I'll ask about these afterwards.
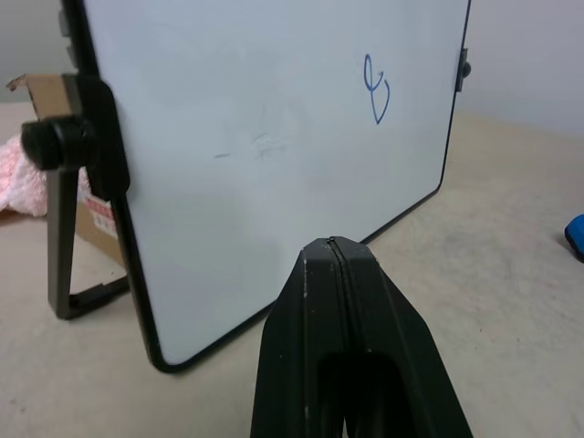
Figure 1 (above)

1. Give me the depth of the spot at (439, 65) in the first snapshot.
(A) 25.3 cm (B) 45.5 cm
A
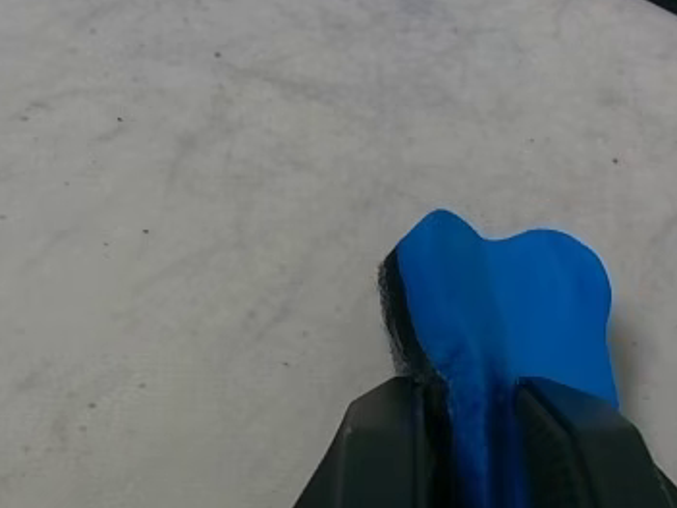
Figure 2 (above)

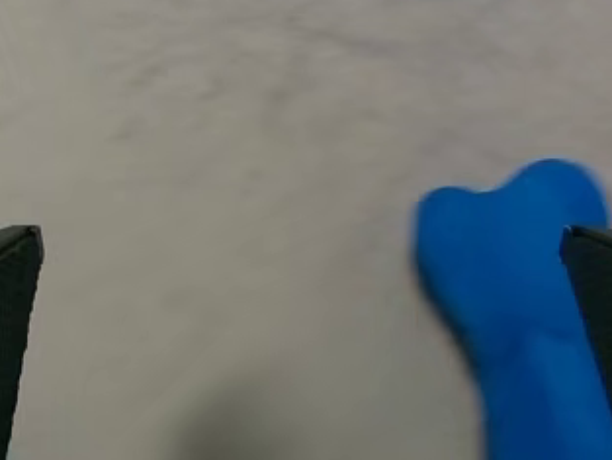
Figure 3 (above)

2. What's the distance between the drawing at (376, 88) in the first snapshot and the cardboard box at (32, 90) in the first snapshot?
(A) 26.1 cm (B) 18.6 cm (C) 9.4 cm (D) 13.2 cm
B
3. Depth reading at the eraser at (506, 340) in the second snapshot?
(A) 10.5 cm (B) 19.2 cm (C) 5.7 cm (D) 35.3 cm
A
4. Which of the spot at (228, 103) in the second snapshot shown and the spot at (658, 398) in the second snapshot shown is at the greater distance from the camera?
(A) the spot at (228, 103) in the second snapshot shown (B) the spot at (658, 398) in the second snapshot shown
A
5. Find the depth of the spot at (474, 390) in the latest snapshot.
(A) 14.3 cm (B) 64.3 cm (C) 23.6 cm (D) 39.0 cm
A
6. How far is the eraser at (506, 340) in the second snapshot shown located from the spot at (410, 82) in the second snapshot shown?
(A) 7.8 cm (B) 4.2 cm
A
